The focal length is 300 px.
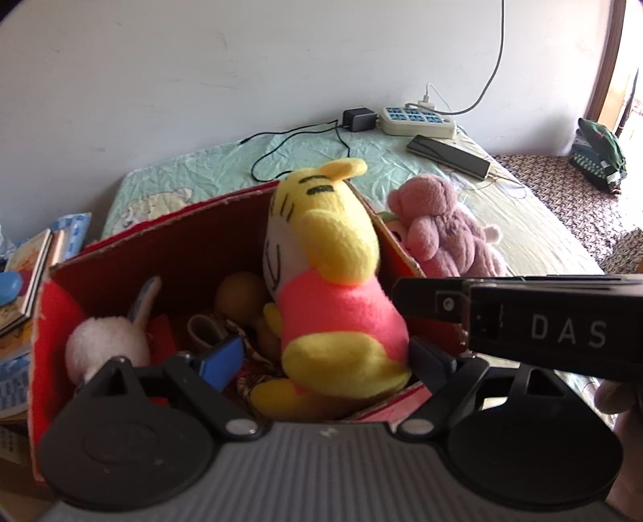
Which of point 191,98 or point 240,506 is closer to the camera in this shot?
point 240,506

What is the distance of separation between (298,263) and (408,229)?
0.543 feet

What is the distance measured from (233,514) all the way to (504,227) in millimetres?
483

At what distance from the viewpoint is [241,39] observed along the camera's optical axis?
0.422 metres

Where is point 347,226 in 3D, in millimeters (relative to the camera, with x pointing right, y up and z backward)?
(8, 21, -153)

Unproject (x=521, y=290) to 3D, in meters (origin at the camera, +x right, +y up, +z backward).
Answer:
(0.045, -0.006, -0.062)

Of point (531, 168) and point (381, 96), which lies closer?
point (381, 96)

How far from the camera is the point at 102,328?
170 millimetres

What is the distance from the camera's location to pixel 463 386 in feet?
0.249

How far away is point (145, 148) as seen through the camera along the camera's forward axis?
1.646 ft

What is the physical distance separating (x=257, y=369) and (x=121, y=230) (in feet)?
1.197

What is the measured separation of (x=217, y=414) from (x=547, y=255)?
481 millimetres

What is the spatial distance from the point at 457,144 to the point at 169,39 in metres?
0.628

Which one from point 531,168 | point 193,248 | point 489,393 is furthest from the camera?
point 531,168

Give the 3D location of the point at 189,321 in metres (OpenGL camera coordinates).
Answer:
(-0.129, -0.049, -0.244)

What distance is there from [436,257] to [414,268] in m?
0.071

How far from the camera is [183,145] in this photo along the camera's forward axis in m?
0.537

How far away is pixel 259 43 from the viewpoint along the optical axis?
0.441m

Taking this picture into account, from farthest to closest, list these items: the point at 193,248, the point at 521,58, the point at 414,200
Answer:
the point at 521,58 > the point at 414,200 > the point at 193,248

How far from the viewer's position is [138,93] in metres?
0.415

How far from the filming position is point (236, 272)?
0.922 ft

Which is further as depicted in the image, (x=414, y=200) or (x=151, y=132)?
(x=151, y=132)

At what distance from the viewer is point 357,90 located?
0.588m
